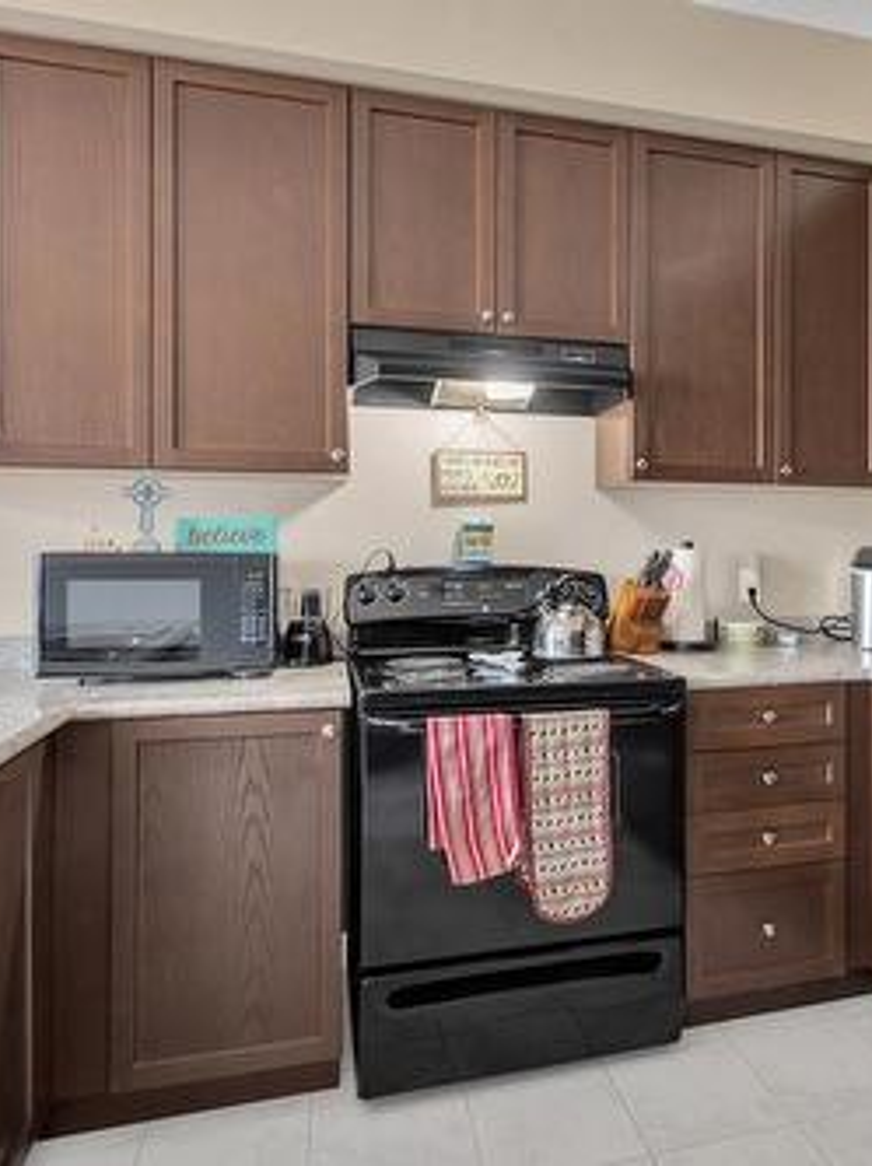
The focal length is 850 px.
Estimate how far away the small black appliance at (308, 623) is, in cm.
227.1
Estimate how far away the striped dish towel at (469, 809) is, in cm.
187.2
